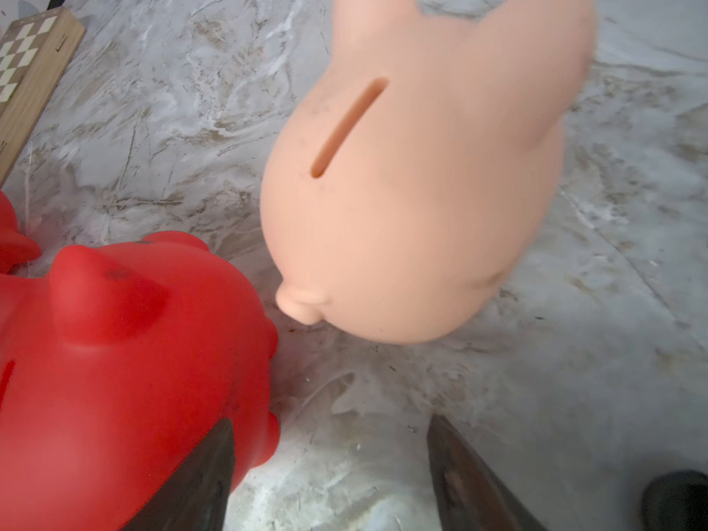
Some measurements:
In this photo, does the spot at (481, 282) lie less than 0.16m from the point the shot was taken from?
Answer: Yes
In terms of distance from the camera, does the spot at (408, 377) exceed the spot at (282, 215)?
Answer: Yes
Give the depth of the spot at (343, 162) relative to the camera. Report lengths in meters. A rough figure will do. Leave out the unit.
Answer: 0.08
Report the depth value at the spot at (641, 512). Report lengths in meters. A rough figure will do. Leave out the unit.
Answer: 0.12
